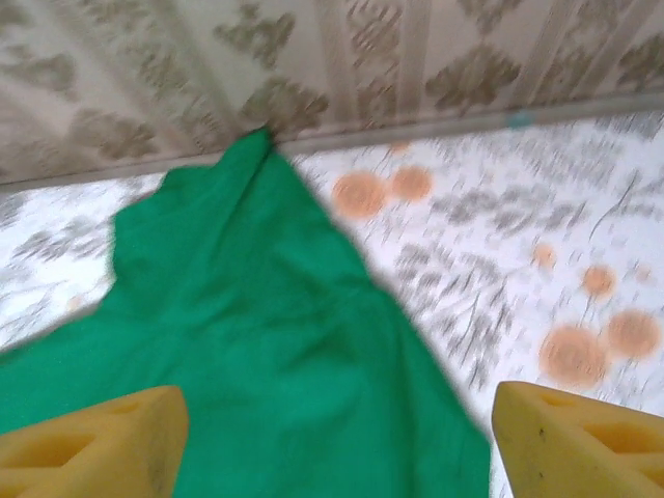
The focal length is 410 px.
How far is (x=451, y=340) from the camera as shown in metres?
0.268

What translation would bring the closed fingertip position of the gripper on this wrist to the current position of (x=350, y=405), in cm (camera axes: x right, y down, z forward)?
(0.8, 6.4, 16.3)

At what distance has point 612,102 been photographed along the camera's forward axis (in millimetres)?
317

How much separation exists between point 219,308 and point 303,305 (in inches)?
2.40

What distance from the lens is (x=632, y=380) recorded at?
0.817 feet

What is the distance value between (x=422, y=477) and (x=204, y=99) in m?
0.290

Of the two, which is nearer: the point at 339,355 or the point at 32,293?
the point at 339,355

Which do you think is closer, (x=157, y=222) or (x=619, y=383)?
(x=619, y=383)

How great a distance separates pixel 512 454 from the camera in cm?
8.6

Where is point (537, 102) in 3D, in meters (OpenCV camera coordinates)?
(0.165, -0.119, 0.327)

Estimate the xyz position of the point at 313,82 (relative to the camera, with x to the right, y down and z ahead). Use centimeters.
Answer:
(-1.5, -11.7, 28.5)

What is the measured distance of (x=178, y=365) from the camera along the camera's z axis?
282 mm

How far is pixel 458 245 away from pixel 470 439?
0.413 feet

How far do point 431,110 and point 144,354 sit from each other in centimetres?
28.6

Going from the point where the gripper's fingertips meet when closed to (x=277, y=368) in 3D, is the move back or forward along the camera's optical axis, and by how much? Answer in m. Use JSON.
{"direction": "forward", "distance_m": 0.176}

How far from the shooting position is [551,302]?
0.268 meters

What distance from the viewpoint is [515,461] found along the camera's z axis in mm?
84

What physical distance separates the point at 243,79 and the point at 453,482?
0.956ft

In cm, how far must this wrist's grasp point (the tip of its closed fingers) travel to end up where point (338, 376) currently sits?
17.4

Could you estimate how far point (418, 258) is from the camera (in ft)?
0.942

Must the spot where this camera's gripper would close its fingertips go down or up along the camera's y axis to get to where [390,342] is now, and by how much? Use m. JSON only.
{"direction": "down", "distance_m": 0.026}

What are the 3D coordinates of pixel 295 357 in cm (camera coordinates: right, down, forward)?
(-2.7, 7.2, 26.9)

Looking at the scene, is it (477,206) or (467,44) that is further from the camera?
(477,206)

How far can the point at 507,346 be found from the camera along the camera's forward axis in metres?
0.263

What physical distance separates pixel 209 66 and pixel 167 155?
113 millimetres
